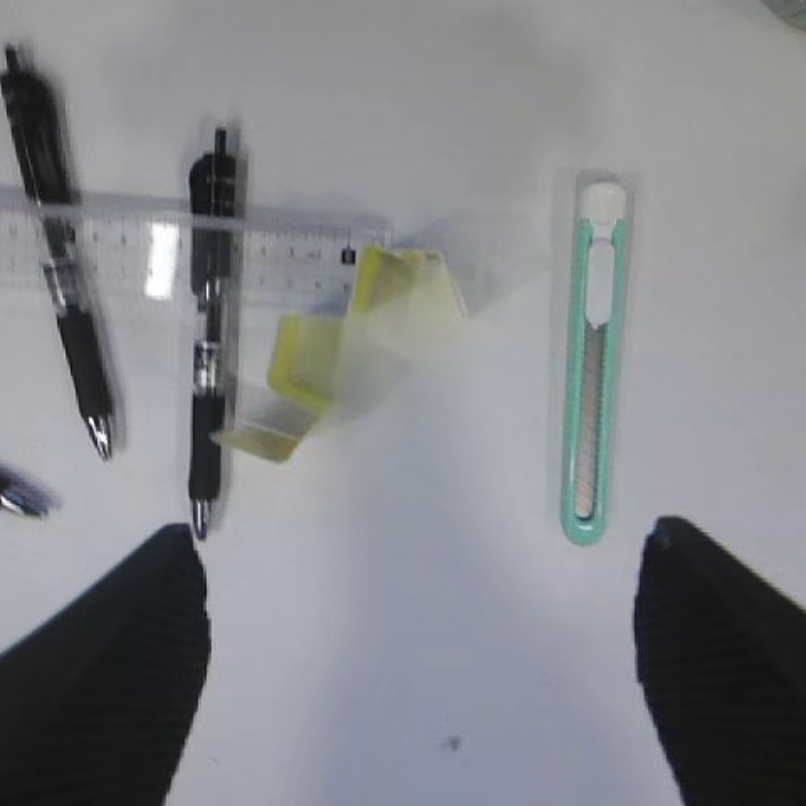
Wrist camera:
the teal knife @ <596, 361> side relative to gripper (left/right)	Right.
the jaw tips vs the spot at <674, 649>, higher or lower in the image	Higher.
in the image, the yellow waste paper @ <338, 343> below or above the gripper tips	Above.
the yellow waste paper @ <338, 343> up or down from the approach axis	Down.
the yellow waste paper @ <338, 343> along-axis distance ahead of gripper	18.2 cm.
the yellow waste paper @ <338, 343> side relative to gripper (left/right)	Left.
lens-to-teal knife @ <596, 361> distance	29.1 cm.
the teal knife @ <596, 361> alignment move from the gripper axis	6.7 cm to the right and 4.3 cm down.
